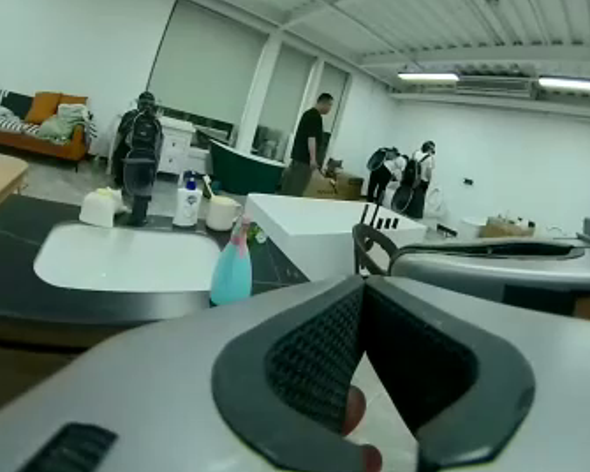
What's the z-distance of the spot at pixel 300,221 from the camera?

The camera is 170.2 centimetres from the spot at pixel 300,221.

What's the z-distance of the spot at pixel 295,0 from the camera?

The camera is 267.5 centimetres from the spot at pixel 295,0.

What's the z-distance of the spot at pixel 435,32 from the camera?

The camera is 233.1 centimetres from the spot at pixel 435,32.

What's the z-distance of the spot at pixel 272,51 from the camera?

The camera is 357.4 centimetres from the spot at pixel 272,51.

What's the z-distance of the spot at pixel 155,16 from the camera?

The camera is 269.4 centimetres from the spot at pixel 155,16.

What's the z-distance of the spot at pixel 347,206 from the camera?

The camera is 222.8 centimetres from the spot at pixel 347,206.

